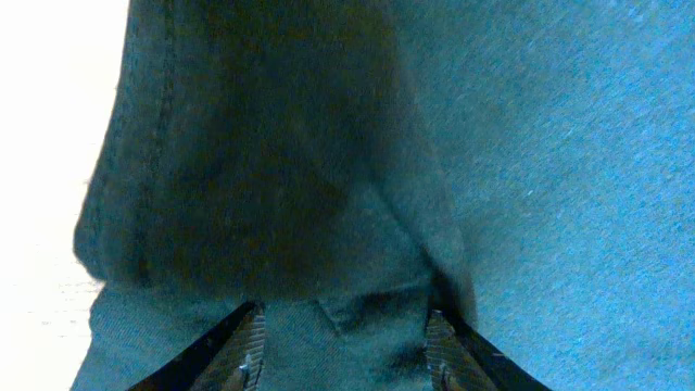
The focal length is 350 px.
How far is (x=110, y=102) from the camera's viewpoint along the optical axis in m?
0.086

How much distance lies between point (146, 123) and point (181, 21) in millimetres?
27

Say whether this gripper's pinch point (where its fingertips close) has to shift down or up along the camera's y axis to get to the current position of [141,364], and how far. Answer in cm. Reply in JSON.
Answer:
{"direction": "down", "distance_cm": 2.1}

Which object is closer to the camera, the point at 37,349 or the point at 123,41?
the point at 123,41

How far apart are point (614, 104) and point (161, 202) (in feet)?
0.390

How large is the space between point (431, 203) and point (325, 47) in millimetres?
47

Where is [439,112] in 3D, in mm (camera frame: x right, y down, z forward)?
(22, -21, 87)

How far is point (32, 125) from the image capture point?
3.50 inches

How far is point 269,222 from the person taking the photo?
0.314ft

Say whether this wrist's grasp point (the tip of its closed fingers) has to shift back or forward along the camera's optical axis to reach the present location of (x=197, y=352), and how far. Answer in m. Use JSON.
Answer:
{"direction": "back", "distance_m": 0.030}

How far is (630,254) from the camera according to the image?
98 millimetres

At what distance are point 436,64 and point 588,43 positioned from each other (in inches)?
1.37

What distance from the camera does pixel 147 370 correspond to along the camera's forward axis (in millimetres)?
115

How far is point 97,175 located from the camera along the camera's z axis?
3.66 inches

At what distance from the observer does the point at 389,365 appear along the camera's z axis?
109 millimetres

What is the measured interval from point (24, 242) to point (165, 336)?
48 mm

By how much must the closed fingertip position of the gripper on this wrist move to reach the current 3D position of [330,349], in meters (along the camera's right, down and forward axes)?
(-0.005, 0.013, 0.013)

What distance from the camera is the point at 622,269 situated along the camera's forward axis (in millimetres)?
100

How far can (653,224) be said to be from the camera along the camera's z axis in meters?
0.094

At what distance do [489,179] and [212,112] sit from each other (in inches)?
2.88

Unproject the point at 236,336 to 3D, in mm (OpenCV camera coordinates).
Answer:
(-24, 29, 74)

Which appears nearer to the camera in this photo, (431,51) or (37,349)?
(431,51)

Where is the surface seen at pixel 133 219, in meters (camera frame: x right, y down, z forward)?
(-0.059, 0.006, 0.096)

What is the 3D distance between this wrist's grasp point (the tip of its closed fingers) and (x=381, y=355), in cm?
2.3
